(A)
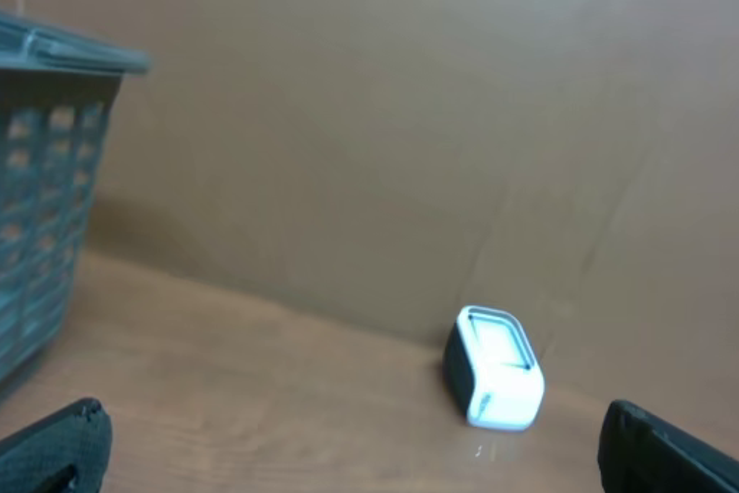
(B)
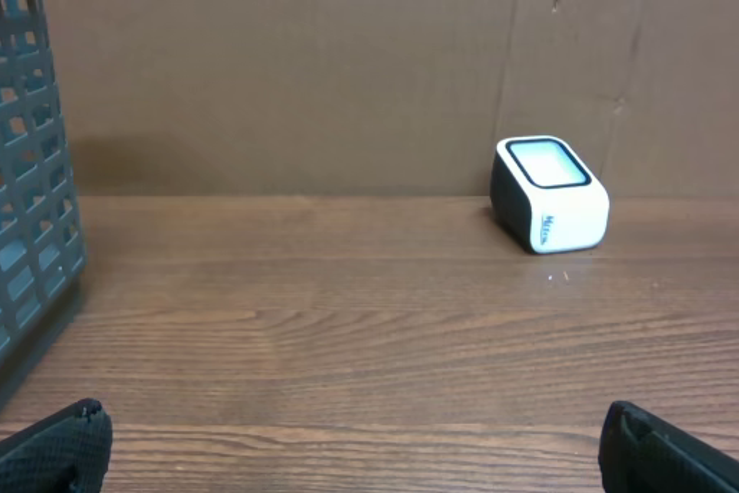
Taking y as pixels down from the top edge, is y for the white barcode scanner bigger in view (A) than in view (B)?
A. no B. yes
B
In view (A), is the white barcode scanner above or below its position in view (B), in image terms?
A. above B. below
B
